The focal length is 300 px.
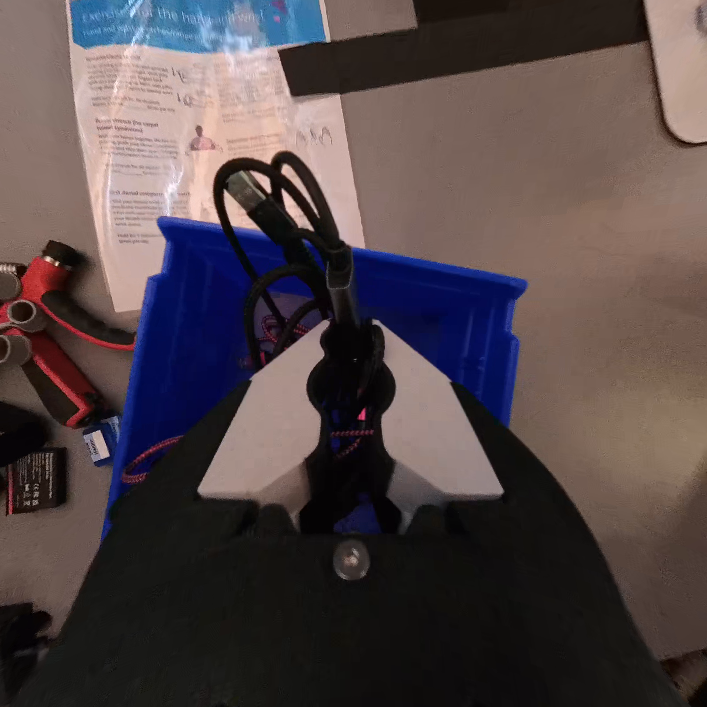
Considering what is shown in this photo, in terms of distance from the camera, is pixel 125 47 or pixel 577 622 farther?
pixel 125 47

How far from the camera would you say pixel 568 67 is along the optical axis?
0.28 m

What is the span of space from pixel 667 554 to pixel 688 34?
490 mm

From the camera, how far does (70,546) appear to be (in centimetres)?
27.3

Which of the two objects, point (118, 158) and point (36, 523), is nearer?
point (118, 158)

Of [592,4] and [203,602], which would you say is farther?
[592,4]

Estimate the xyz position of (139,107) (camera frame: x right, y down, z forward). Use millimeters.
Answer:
(-182, -209, 252)

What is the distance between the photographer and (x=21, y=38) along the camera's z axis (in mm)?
269

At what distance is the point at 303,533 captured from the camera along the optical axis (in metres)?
0.21

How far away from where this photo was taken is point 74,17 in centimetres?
25.0

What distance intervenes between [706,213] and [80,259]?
1.942 feet

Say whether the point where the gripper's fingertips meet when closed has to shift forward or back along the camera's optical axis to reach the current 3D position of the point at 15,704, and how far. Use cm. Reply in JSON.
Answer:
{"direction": "back", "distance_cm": 11.3}

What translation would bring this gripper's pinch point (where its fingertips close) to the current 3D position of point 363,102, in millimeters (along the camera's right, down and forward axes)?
(9, -214, 119)

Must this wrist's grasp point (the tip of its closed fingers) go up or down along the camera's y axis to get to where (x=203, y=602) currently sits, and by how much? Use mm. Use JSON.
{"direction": "down", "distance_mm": 53}

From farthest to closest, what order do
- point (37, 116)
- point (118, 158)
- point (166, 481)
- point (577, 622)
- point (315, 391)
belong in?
1. point (37, 116)
2. point (118, 158)
3. point (315, 391)
4. point (166, 481)
5. point (577, 622)

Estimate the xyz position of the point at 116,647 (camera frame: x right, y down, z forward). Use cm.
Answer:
(-3.2, 4.0, 4.0)

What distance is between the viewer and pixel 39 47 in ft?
0.89

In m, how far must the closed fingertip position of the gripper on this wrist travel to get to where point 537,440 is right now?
0.23

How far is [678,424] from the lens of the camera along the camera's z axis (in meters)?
0.28

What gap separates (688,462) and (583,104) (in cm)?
35.3

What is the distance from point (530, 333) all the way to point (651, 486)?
0.18m

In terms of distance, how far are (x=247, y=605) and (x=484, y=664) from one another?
34mm

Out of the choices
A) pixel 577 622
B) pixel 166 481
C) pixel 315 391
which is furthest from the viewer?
pixel 315 391

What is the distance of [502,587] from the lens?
1.81 inches

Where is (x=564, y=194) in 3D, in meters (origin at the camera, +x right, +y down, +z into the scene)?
(0.199, -0.150, 0.279)

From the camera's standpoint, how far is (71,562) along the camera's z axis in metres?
0.27

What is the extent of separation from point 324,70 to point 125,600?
37.0cm
